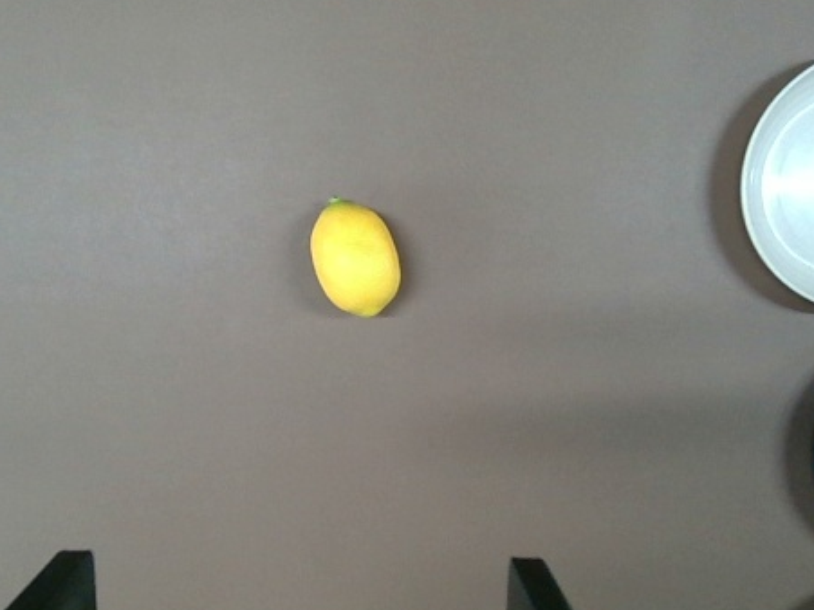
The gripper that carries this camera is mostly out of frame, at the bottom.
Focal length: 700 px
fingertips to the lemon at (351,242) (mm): 13 to the right, 93 up and 347 forward
